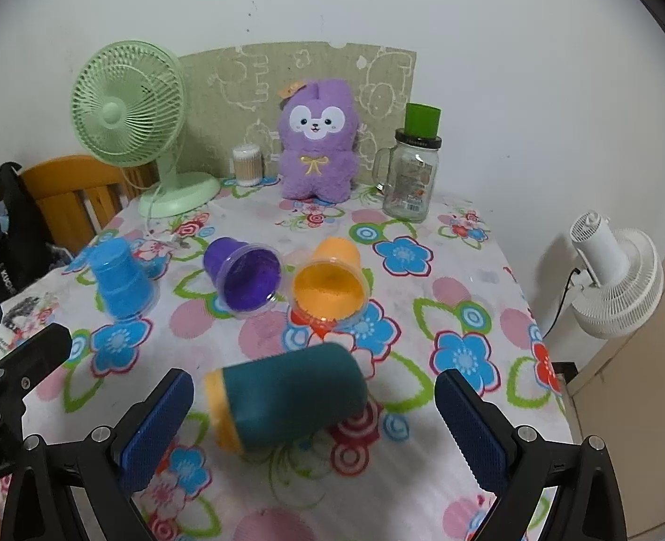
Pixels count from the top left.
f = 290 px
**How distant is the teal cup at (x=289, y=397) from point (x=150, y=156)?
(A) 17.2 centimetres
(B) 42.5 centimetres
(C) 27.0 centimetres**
B

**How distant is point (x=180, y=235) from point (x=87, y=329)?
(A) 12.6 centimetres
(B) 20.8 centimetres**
B

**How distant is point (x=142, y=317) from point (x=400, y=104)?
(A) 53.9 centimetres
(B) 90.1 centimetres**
A

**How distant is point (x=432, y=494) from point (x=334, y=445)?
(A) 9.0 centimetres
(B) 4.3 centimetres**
A

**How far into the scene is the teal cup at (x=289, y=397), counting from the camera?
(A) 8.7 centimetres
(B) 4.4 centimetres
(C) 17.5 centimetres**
C

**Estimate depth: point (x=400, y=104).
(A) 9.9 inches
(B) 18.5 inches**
B

